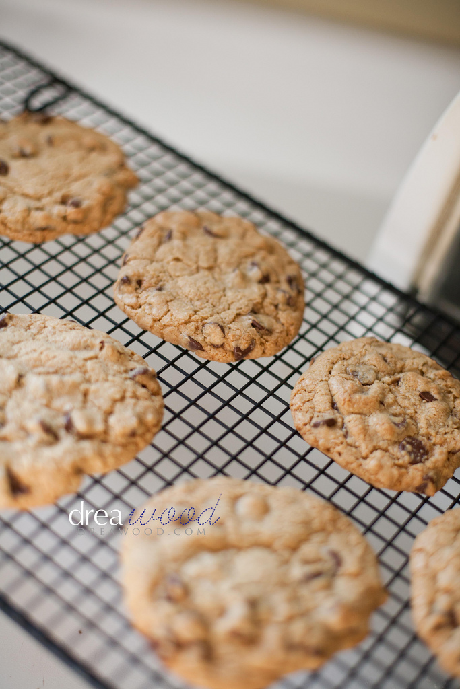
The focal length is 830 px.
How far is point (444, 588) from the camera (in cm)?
30.4
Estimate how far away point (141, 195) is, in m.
0.414
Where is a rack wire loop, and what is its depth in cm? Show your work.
Pixel: (40, 91)
Edges: (23, 107), (68, 85)
Span in the image = √((68 − 23)² + (107 − 85)²) = 50 px
True span ≈ 2.6 cm
Distance from the camera = focal length × true span / span in the image = 830 × 2.6 / 50 = 43.2 cm
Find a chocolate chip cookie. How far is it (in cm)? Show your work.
Pixel: (211, 286)
Edges: (124, 257), (302, 315)
Span in the image = √((302 − 124)² + (315 − 257)²) = 187 px
True span ≈ 8.3 cm
Distance from the camera = focal length × true span / span in the image = 830 × 8.3 / 187 = 36.8 cm
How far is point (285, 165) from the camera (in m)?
0.517
